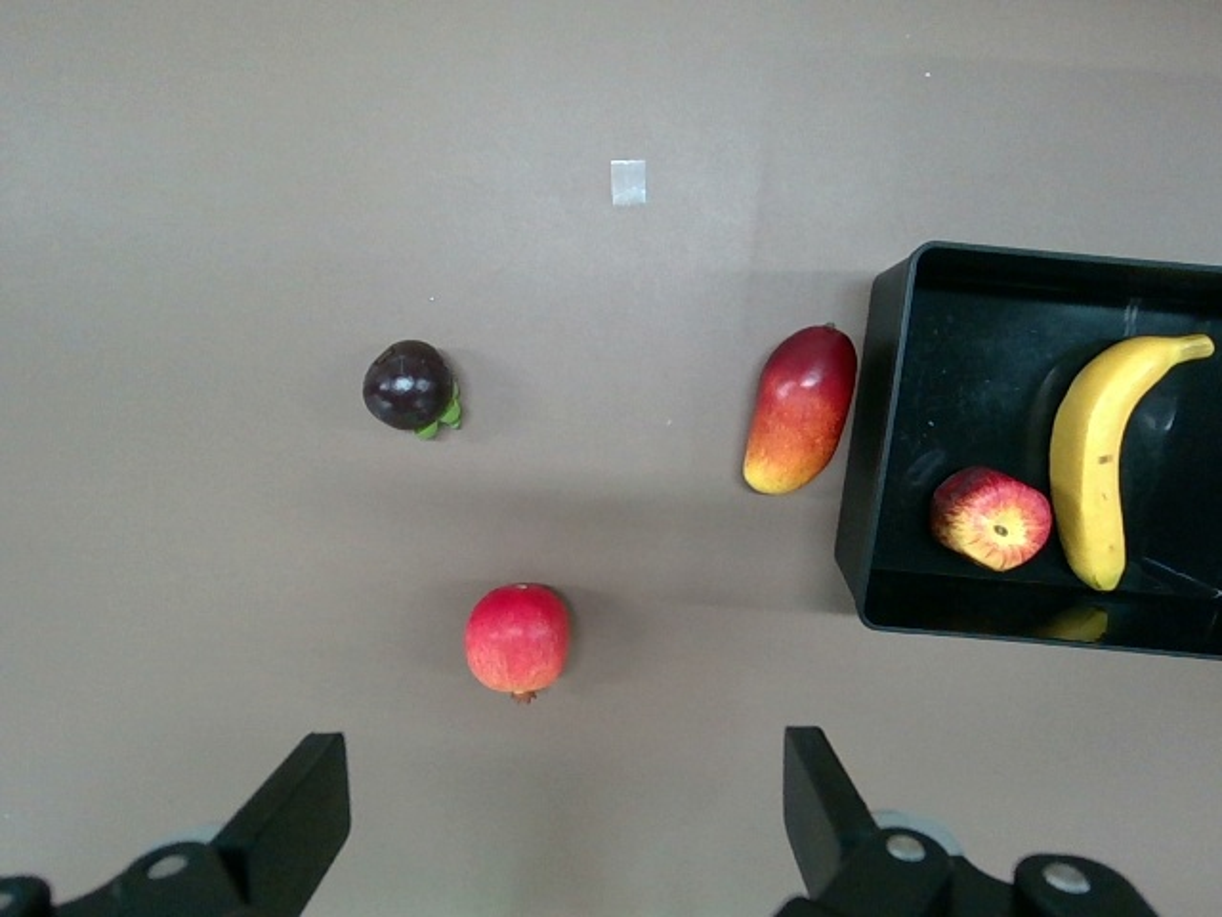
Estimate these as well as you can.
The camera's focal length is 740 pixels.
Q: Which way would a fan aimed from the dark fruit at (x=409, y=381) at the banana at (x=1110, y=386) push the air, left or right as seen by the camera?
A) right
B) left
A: A
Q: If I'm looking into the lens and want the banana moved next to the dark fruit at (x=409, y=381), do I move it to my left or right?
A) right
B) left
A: A
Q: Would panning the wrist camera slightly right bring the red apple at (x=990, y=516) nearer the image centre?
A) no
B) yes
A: B
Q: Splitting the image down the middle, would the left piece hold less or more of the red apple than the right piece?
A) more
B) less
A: B
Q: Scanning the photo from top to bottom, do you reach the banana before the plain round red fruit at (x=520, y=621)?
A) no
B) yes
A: B
